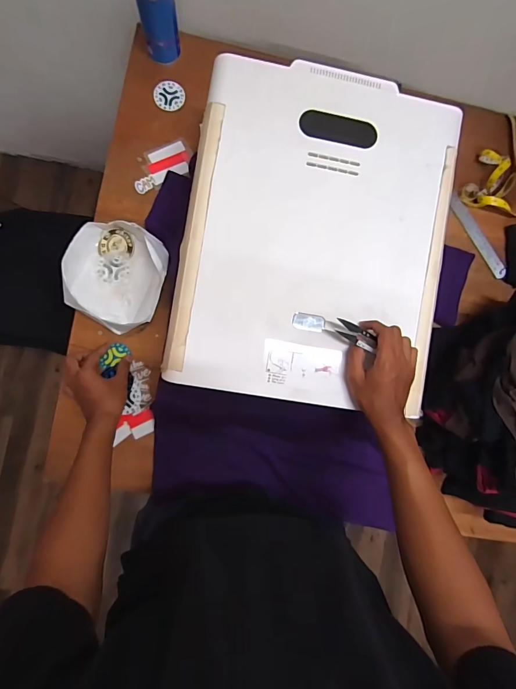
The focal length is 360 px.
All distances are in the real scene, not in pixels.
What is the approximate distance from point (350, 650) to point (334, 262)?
463mm

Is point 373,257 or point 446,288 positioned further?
point 446,288

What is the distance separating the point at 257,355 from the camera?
53.6 cm

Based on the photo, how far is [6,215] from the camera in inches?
35.52

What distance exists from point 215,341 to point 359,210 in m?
0.305

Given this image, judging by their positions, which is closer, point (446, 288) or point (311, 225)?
point (311, 225)

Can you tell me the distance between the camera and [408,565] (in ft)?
1.399

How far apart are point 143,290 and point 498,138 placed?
80.8cm

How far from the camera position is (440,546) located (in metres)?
0.409

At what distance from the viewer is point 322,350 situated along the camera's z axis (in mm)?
543

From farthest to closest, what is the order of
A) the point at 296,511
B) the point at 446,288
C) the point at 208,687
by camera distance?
the point at 446,288 → the point at 296,511 → the point at 208,687

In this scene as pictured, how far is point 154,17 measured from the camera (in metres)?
0.633

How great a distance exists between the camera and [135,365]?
2.218ft

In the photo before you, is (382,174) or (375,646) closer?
(375,646)

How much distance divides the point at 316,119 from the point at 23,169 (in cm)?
138.7

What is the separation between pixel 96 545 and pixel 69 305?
0.407m

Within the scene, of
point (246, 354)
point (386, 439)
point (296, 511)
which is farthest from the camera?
point (296, 511)

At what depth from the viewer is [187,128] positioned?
71.0cm

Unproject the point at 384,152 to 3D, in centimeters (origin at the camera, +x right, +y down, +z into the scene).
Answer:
(19.7, -29.9, 55.6)

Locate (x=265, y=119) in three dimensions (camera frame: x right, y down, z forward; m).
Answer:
(0.011, -0.340, 0.541)

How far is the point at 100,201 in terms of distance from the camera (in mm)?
676

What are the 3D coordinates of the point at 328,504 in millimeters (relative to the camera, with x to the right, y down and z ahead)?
(132, 297, 667)

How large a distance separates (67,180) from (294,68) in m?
1.254
